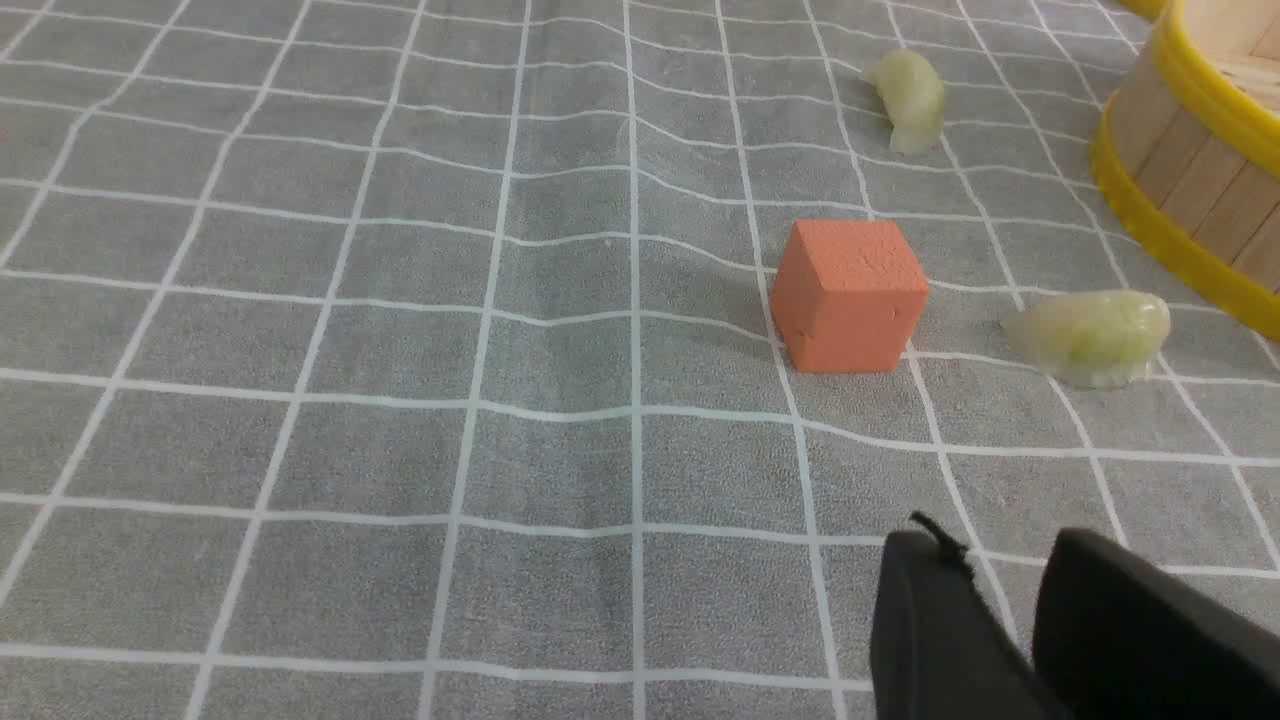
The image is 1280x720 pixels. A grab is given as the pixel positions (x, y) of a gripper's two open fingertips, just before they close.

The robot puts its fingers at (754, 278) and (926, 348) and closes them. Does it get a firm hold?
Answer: Yes

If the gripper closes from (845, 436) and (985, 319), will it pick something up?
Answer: No

